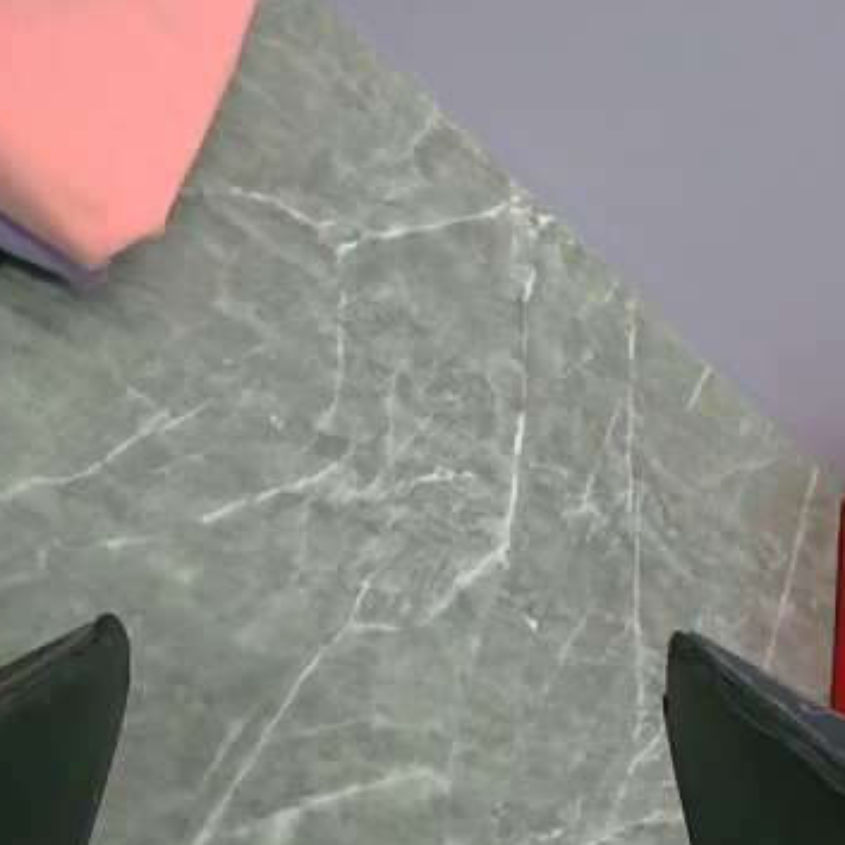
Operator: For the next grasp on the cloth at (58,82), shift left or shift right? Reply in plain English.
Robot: From the hand's current position, the cloth at (58,82) is to the left.
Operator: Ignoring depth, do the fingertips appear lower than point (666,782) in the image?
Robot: No.
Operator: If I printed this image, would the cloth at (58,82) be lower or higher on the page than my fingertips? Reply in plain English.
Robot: The cloth at (58,82) is higher in the image.
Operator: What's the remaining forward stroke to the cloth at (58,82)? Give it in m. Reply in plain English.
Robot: To be level with the cloth at (58,82), the gripper must still advance 0.25 m.
